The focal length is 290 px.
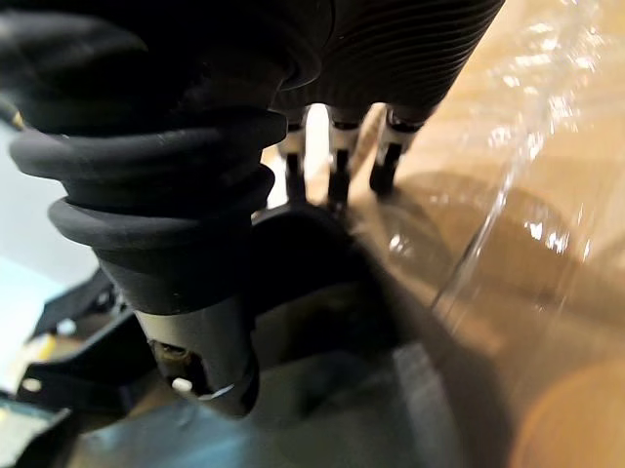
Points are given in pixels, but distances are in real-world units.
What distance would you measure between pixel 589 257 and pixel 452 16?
0.116 meters

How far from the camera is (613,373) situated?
10.4cm

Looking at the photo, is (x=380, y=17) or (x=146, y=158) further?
(x=380, y=17)

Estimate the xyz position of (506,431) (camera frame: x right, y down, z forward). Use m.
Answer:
(0.082, 0.074, 0.117)

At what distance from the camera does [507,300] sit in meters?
0.144

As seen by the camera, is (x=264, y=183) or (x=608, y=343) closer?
(x=264, y=183)

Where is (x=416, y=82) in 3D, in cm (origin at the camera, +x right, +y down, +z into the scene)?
(3.7, -5.4, 9.6)

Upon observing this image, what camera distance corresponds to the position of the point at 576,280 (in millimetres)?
121

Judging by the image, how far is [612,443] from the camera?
0.092 meters

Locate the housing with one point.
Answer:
[312, 253]

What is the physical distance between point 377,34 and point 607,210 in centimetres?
13.0

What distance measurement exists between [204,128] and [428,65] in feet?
0.243

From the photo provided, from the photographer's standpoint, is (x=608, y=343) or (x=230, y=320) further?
(x=608, y=343)

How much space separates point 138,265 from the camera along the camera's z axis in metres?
0.061

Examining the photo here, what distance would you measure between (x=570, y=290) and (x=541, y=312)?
21mm

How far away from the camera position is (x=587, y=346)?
4.69 inches

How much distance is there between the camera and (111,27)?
0.036 meters

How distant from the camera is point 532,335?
13.4 centimetres
